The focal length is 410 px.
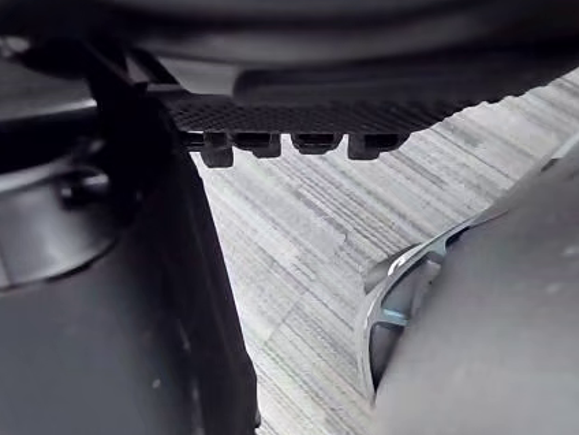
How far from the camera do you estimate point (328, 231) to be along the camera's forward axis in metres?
0.60

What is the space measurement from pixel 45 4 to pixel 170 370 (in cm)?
4.3

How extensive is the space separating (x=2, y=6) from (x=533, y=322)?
92mm

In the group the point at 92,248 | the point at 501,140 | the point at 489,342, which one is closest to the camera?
the point at 92,248

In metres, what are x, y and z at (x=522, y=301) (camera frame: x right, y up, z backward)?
(0.044, -0.016, -0.081)

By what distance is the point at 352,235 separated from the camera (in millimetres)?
587

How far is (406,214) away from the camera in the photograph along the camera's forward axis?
56.7 cm

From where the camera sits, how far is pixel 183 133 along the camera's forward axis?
78 millimetres

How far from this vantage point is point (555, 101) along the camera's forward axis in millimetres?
534

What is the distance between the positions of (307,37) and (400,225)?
54.1 cm

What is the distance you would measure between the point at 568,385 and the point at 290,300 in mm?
559

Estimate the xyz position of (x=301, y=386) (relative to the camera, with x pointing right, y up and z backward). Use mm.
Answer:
(17, -250, -599)

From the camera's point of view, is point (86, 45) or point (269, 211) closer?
point (86, 45)

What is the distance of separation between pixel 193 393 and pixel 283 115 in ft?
0.15

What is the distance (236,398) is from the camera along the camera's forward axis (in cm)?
6.2

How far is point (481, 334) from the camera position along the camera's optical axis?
0.276ft

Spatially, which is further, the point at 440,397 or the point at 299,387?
the point at 299,387

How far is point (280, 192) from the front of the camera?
62.8 cm

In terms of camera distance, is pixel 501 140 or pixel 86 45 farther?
pixel 501 140

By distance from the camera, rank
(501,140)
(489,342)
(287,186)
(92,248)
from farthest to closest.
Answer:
(287,186) → (501,140) → (489,342) → (92,248)

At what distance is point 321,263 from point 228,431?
55.2 cm

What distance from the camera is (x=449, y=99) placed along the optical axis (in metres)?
0.06

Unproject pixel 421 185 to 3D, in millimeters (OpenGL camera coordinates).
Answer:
(174, 41, -565)
